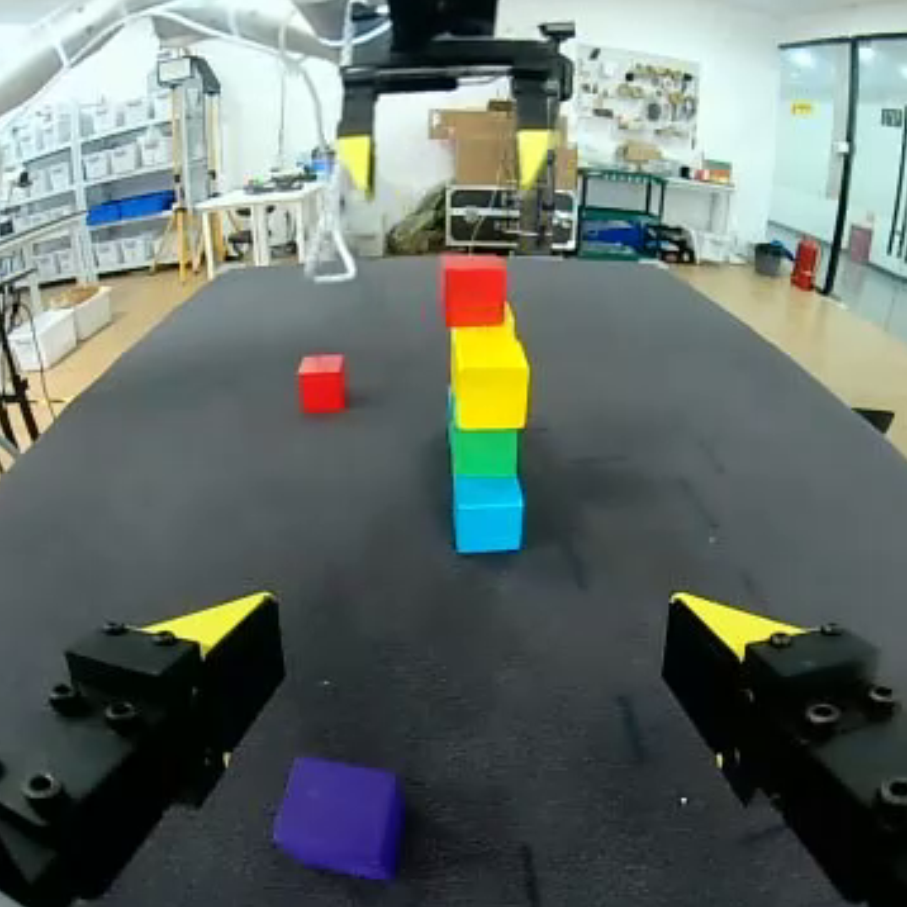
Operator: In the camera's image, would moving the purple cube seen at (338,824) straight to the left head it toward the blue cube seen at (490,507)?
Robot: No
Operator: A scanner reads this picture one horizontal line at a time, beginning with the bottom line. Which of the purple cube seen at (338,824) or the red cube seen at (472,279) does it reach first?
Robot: The purple cube
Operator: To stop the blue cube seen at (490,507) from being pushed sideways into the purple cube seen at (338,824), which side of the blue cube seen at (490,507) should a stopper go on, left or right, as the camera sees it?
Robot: Left
